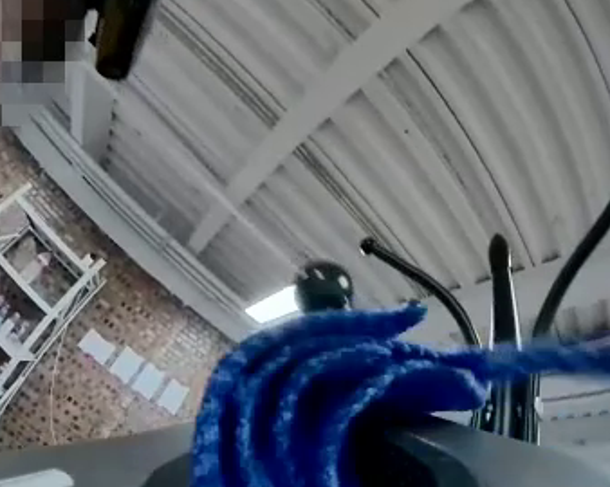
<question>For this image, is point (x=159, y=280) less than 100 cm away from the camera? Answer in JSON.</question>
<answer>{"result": false}</answer>
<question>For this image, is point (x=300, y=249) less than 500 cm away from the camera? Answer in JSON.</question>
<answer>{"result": true}</answer>
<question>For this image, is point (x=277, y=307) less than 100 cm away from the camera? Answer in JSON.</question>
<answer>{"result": false}</answer>
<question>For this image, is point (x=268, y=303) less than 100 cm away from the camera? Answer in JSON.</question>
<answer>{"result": false}</answer>
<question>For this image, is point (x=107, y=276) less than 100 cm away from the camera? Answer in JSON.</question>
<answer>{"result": false}</answer>
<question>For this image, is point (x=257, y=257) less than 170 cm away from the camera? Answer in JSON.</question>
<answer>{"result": false}</answer>
